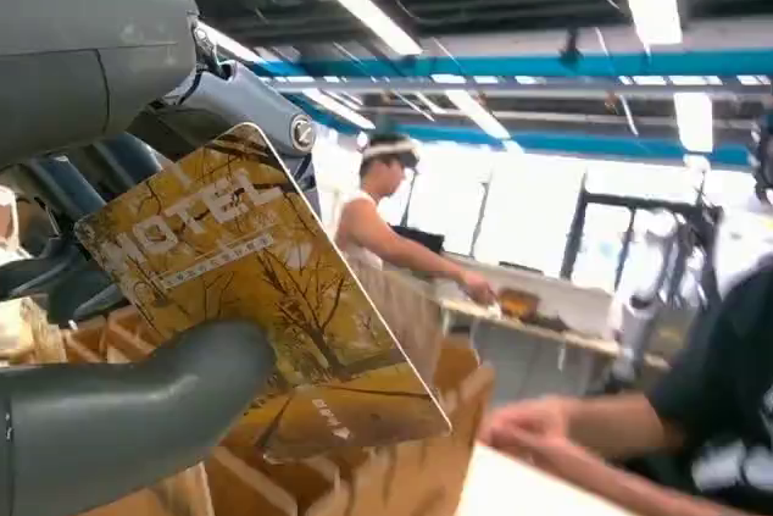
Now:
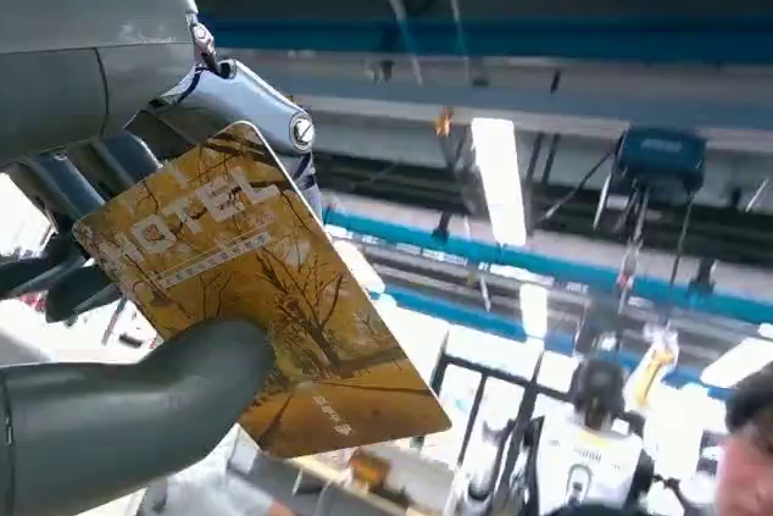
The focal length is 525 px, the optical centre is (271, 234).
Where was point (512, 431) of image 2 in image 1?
[680, 235]
